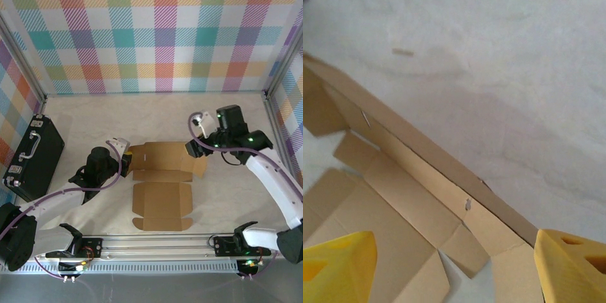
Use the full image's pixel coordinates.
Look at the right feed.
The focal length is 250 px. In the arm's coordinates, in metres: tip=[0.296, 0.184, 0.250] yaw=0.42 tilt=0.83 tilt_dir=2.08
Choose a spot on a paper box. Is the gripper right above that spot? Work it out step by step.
Paper box: pixel (409, 187)
Going straight down, the gripper lands at: (473, 245)
Gap right in the picture: about -0.084 m
Gap up in the picture: about 0.075 m
Picture right, in the arm's axes = (cos(yaw), sin(yaw)) = (cos(0.42), sin(0.42)) = (0.913, 0.408)
Picture up, in the arm's axes = (-sin(yaw), cos(yaw)) = (-0.408, 0.913)
Move = gap right * picture right + gap up * picture up = -0.084 * (0.913, 0.408) + 0.075 * (-0.408, 0.913) = (-0.107, 0.034) m
Goal = tip + move = (0.296, 0.184) + (-0.107, 0.034) = (0.189, 0.218) m
Length of the move = sqrt((-0.107)^2 + 0.034^2) = 0.112 m
Lined up (within 0.02 m)? 0.112 >= 0.02, so no
